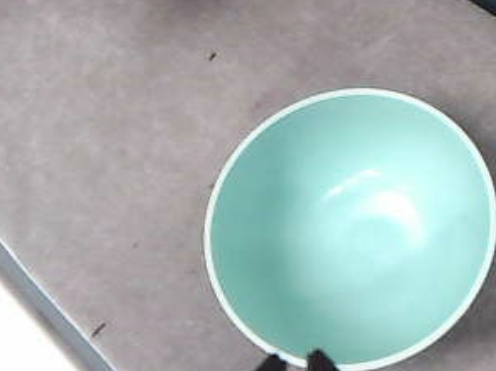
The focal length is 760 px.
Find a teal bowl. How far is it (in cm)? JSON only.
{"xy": [352, 217], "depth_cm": 36.2}
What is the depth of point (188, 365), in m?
0.36
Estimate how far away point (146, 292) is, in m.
0.38
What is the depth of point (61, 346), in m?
0.38
